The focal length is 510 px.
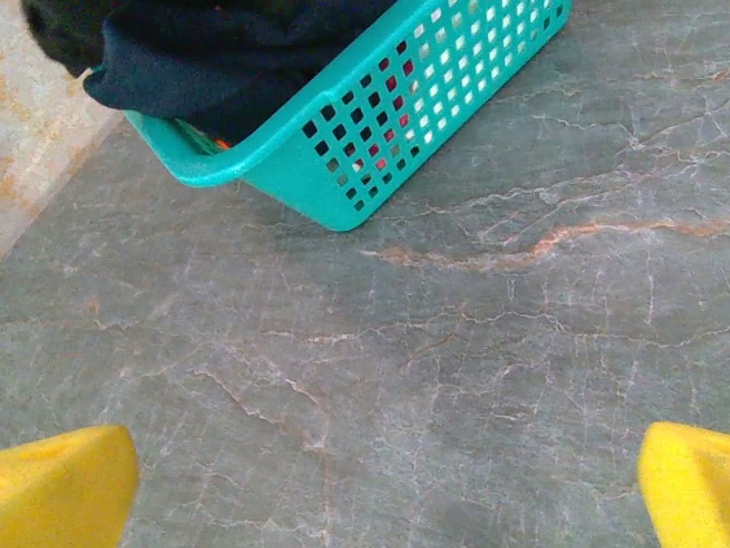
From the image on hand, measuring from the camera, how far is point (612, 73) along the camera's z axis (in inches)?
10.31

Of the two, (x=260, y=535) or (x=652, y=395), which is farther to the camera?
(x=260, y=535)

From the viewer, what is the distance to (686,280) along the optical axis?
196 millimetres

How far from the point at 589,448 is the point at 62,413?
1.008 feet

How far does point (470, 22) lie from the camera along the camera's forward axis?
0.23 m

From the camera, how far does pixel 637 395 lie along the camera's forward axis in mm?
185

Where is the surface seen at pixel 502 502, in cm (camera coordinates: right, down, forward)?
(5.2, 8.5, 18.9)

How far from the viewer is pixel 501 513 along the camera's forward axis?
18.7 centimetres

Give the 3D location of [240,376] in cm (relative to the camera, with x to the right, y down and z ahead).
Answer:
(-6.7, 5.5, 27.5)

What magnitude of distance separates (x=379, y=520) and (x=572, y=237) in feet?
0.48

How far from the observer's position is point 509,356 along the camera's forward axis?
8.44 inches

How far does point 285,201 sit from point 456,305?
0.09m

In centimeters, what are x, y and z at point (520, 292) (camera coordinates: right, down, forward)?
(7.0, 0.8, 22.6)

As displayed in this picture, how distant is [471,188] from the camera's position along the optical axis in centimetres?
26.7

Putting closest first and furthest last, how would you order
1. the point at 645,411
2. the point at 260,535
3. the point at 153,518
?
1. the point at 645,411
2. the point at 260,535
3. the point at 153,518

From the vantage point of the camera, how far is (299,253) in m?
0.30

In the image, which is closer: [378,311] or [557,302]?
[557,302]

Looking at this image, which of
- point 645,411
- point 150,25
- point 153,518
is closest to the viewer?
point 645,411

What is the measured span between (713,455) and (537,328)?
5.59 inches

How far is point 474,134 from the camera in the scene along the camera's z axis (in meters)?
0.28

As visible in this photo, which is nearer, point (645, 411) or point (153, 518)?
point (645, 411)

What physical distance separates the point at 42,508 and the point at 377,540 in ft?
0.51

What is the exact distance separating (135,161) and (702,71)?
0.42 metres
